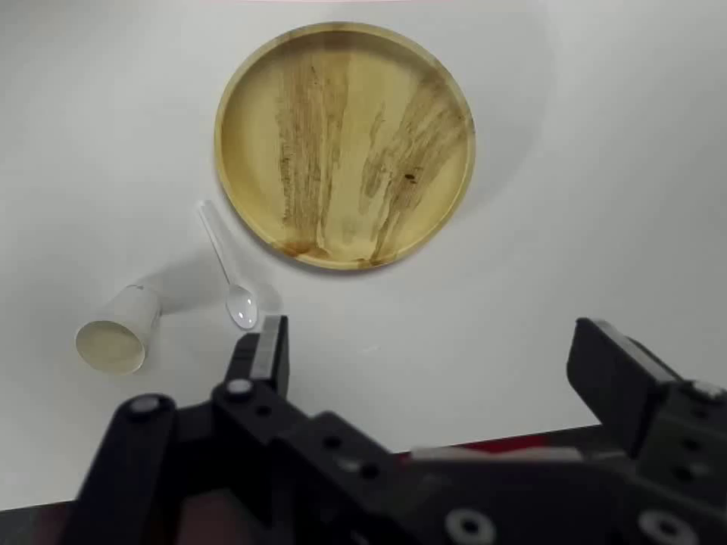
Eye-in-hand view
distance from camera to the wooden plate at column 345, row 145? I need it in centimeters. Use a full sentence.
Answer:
In camera coordinates, the wooden plate at column 345, row 145 has a depth of 53.2 cm.
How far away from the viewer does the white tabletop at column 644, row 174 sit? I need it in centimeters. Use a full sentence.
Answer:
The range from the camera to the white tabletop at column 644, row 174 is 59.1 cm.
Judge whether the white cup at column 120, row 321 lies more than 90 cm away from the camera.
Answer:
No
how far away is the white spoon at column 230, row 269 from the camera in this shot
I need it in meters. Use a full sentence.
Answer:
Relative to the camera, the white spoon at column 230, row 269 sits at a depth of 0.628 m.
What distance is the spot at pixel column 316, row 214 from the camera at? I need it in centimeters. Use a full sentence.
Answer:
The depth of the spot at pixel column 316, row 214 is 57.5 cm.
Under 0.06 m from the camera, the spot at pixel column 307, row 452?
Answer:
No
